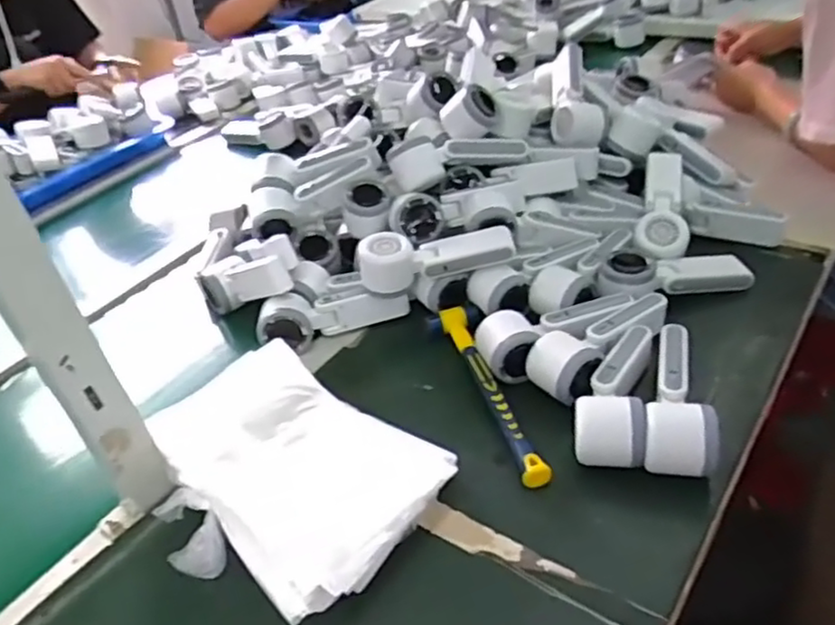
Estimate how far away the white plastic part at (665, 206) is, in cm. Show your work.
Edge pixels: (668, 152), (660, 259)
Real size ≈ 12.4 cm
Size in pixels = √((668 - 660)² + (259 - 152)²) = 107 px
Focal length ≈ 680 px
Depth = focal length × real size / size in pixels = 680 × 12.4 / 107 = 78.8 cm
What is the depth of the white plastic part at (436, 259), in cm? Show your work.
Edge pixels: (356, 262), (515, 254)
Real size ≈ 17.6 cm
Size in pixels = √((515 - 356)² + (262 - 254)²) = 159 px
Depth = focal length × real size / size in pixels = 680 × 17.6 / 159 = 75.3 cm
